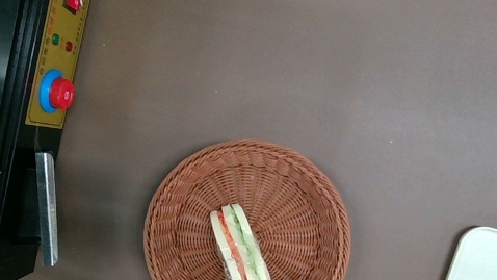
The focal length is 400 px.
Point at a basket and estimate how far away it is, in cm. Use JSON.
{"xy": [308, 217], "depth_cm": 59.8}
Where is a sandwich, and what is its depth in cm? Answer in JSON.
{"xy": [242, 256], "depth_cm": 54.2}
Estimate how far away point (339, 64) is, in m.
0.58
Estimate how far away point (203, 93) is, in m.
0.60
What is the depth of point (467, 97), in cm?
57.0
